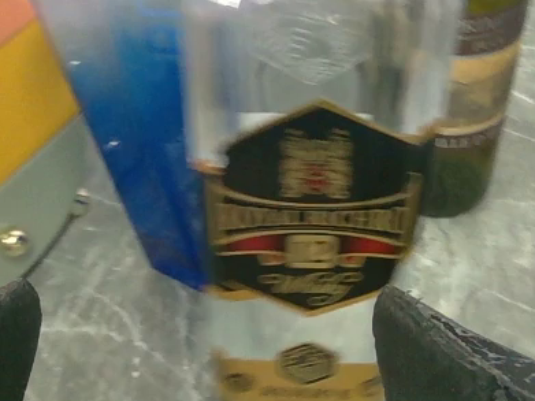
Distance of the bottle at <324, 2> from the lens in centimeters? 14.3
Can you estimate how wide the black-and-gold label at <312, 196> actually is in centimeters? 6.1
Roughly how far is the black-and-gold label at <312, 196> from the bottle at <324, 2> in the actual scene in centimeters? 5.1
